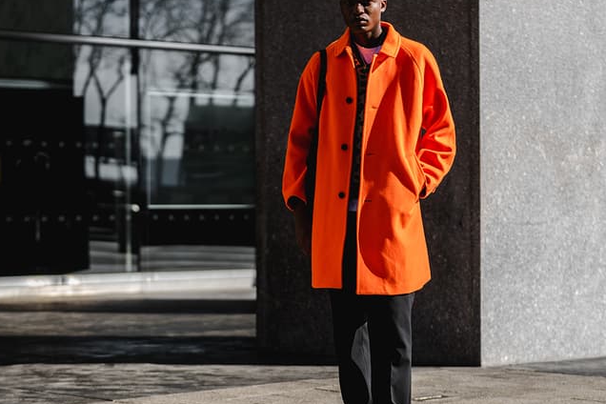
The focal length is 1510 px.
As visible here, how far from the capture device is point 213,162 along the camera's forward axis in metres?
18.7

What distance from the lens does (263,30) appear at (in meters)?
10.3

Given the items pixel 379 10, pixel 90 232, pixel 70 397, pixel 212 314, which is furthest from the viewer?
pixel 90 232

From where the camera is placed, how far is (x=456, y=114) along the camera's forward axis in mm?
9306

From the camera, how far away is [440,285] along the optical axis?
934 centimetres

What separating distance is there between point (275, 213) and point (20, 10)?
7.60 meters

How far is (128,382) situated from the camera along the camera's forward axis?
862cm

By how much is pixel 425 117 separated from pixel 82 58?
11.8 meters

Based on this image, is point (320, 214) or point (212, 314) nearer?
point (320, 214)

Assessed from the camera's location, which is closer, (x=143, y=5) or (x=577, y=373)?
(x=577, y=373)

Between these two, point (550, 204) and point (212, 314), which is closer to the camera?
point (550, 204)

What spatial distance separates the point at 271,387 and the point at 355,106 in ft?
8.88

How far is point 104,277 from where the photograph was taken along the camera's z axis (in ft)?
58.3

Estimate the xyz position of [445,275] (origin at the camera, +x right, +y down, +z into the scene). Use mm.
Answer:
(880, 456, 9322)

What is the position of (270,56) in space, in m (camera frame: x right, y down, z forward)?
(-0.22, -0.98, 10.21)

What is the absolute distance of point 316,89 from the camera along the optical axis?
6.07 metres

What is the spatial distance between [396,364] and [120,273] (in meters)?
12.3

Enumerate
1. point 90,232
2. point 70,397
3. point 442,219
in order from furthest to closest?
point 90,232
point 442,219
point 70,397

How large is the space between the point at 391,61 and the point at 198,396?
104 inches

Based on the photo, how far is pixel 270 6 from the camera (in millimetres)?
10219

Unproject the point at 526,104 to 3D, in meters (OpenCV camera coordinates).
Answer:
(1.41, -0.61, 9.50)

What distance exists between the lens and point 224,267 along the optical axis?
1887 centimetres

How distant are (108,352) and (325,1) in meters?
2.84
